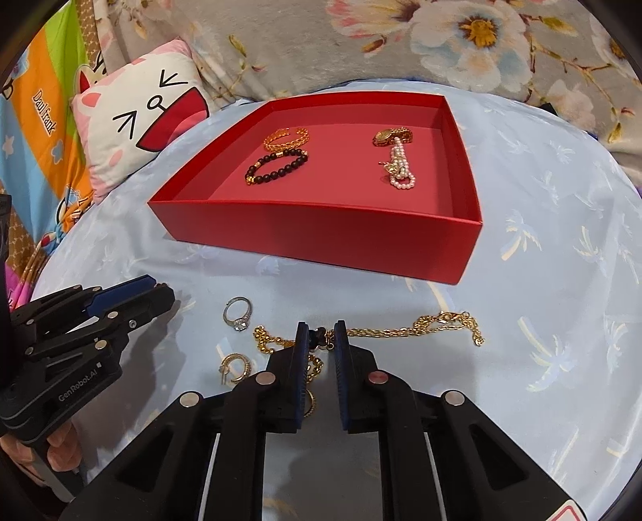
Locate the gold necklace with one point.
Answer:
[401, 332]

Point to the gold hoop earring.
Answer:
[235,367]

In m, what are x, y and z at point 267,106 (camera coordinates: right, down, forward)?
(-0.078, -0.232, 0.292)

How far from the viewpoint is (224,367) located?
0.410ft

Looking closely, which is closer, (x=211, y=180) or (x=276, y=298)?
(x=276, y=298)

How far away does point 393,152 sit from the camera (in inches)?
8.16

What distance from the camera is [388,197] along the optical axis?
18.7cm

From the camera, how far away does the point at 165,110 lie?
14.66 inches

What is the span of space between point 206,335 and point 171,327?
33 mm

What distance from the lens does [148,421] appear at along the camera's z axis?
10.5cm

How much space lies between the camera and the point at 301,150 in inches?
10.00

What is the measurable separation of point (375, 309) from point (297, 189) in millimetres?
135

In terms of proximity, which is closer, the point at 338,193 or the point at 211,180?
the point at 338,193

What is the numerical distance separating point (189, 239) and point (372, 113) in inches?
10.25

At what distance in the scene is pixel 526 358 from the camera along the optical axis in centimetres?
9.4

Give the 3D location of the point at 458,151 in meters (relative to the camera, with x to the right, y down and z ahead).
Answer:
(0.102, -0.089, 0.151)

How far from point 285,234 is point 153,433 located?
0.121 meters

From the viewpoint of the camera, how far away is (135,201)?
300mm

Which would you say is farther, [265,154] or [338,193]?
[265,154]
